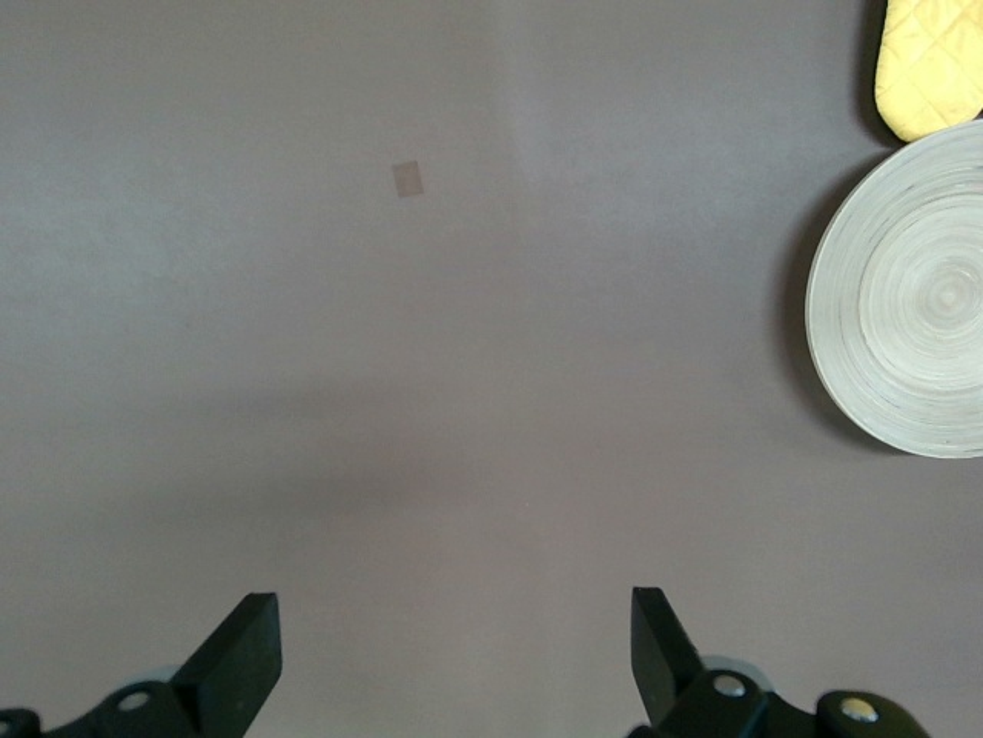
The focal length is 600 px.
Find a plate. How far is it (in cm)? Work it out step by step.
Pixel: (896, 277)
Edge pixels: (894, 154), (894, 446)
Span in the image = 446 − 154 = 292 px
True span ≈ 26.3 cm
Depth = focal length × true span / span in the image = 600 × 26.3 / 292 = 54.0 cm
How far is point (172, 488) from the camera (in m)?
0.590
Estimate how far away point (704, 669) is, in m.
0.115
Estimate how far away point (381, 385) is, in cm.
57.2
